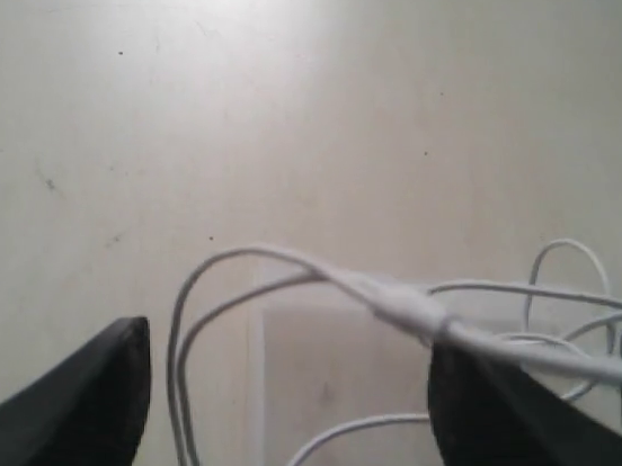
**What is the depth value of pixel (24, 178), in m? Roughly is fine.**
Around 0.19 m.

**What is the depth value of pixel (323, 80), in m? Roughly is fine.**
Around 0.24 m.

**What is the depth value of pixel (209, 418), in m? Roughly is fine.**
Around 0.16 m.

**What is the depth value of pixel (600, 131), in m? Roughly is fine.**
Around 0.26 m.

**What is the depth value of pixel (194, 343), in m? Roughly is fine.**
Around 0.17 m.

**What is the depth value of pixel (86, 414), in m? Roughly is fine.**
Around 0.09 m.

